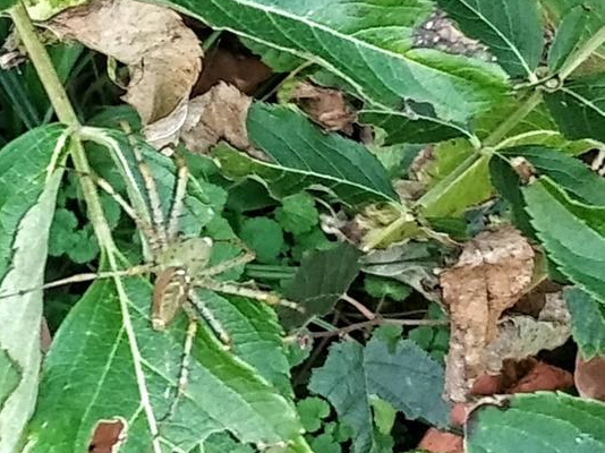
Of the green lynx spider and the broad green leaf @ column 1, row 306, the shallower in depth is the broad green leaf.
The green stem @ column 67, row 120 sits 29.9 centimetres from the camera.
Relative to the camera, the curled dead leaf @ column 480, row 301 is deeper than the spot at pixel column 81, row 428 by 7.6 centimetres.
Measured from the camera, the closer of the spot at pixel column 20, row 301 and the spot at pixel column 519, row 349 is the spot at pixel column 20, row 301.
